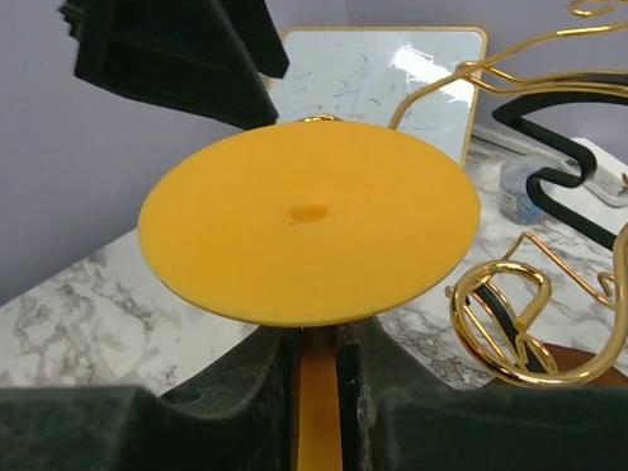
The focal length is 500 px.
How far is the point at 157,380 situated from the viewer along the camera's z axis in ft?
1.600

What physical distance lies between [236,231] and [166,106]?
145 millimetres

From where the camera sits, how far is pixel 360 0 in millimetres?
774

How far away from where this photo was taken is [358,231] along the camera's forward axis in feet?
0.342

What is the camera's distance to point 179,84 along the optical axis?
0.224 metres

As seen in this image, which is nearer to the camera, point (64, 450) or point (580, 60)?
point (64, 450)

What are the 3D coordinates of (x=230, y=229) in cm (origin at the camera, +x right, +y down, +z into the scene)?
(-1.8, -0.1, 10.7)

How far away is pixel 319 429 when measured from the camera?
12.1 centimetres

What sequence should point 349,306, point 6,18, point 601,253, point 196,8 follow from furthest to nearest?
point 6,18 > point 601,253 > point 196,8 > point 349,306

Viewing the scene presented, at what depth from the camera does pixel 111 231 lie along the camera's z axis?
70.7 centimetres

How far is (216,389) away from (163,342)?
473 mm

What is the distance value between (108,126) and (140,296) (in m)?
0.227

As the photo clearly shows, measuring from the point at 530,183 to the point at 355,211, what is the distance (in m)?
0.196

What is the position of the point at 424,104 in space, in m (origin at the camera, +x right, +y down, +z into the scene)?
(0.142, -0.168, 0.634)

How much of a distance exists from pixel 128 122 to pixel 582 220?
1.885 ft

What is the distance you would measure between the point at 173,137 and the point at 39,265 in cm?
24.1

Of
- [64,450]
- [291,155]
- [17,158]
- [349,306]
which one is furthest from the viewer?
[17,158]

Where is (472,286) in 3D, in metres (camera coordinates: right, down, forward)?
(0.123, 0.039, 0.379)

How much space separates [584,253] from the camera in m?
0.501

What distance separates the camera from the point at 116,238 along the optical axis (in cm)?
71.6

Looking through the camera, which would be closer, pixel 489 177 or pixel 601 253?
pixel 601 253

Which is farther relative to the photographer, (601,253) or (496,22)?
(496,22)

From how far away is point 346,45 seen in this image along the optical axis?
27.64 inches
